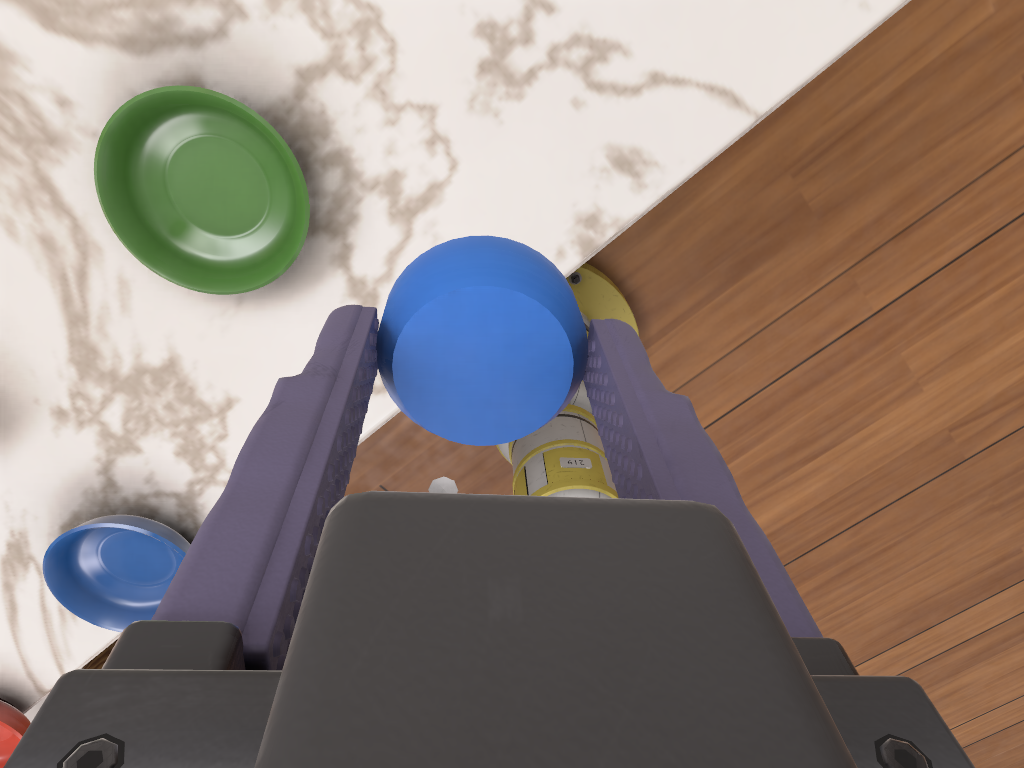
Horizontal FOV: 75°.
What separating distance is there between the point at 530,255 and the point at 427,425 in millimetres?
48

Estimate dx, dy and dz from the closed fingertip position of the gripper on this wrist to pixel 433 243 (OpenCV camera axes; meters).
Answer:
(-0.036, -0.067, 0.200)

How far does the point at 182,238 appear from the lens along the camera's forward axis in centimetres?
34.9

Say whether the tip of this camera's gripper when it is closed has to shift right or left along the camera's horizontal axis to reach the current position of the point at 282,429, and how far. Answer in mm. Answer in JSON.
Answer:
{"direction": "left", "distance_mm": 31}

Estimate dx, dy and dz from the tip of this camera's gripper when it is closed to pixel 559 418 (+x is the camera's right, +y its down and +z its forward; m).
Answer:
(0.081, 0.064, 0.861)

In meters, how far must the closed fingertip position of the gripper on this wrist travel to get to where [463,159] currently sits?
0.209

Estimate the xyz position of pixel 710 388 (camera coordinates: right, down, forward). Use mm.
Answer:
(445, 10, 1490)

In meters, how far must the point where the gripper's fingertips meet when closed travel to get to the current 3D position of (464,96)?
0.212

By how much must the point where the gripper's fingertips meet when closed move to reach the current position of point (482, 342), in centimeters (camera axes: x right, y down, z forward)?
(0.0, 0.1, -1.5)

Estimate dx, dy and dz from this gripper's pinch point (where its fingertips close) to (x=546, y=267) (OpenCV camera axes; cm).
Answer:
(1.5, -1.7, -1.0)

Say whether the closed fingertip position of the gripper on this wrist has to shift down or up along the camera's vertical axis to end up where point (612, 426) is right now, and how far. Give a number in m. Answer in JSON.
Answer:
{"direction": "down", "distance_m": 0.019}

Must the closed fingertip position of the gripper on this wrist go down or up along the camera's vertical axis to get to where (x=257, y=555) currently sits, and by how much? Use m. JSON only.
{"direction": "down", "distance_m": 0.033}

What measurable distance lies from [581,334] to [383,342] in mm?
47

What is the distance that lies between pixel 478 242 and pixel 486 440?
0.159 ft

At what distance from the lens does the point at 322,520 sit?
102mm

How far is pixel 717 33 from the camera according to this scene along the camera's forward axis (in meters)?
0.325

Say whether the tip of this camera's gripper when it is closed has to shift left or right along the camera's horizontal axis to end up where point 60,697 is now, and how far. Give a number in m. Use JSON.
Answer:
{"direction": "left", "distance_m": 0.031}

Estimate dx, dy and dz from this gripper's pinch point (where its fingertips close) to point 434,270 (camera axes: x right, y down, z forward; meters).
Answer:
(-0.010, -0.015, -0.018)

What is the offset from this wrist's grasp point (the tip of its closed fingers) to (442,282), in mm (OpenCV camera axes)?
(-8, -12, -20)

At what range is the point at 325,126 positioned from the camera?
1.102 feet
